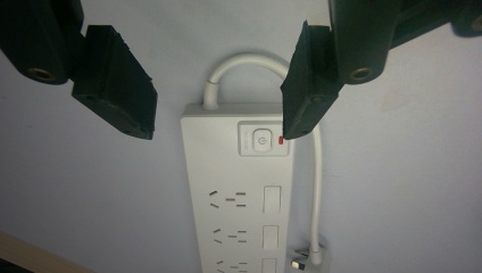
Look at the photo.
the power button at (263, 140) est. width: 1.3 centimetres
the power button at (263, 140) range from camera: 18.2 centimetres
